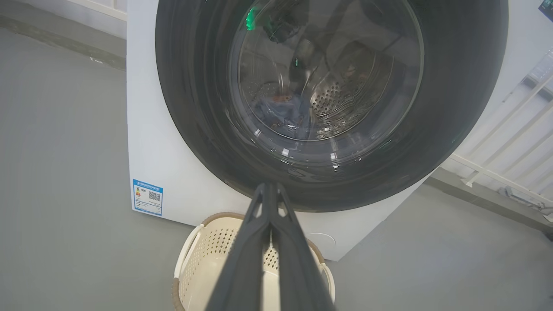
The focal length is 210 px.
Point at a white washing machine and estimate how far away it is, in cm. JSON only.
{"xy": [365, 121], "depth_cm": 38.8}
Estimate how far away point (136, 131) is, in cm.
38.1
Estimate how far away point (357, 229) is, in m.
0.511
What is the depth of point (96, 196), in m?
0.513
